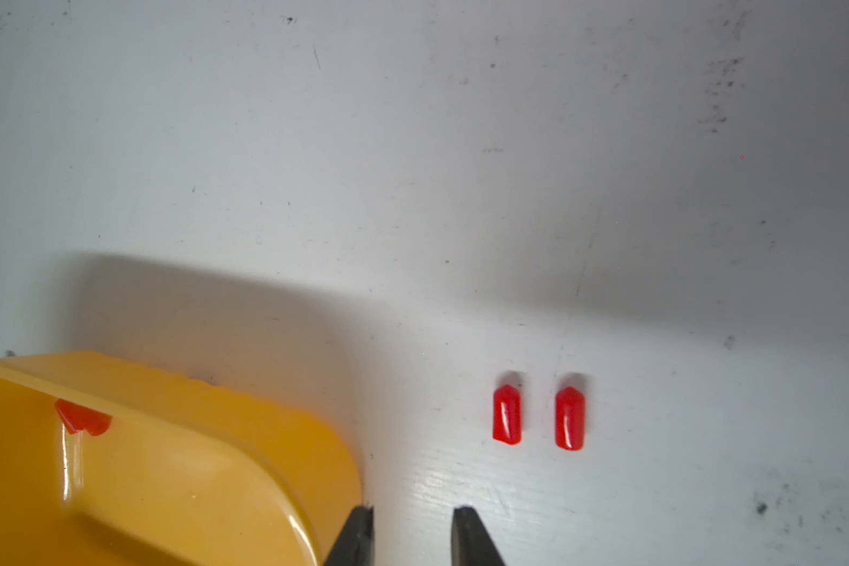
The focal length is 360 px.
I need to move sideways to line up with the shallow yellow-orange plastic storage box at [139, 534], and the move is 17.6 centimetres left.
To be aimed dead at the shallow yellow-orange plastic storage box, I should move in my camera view down.
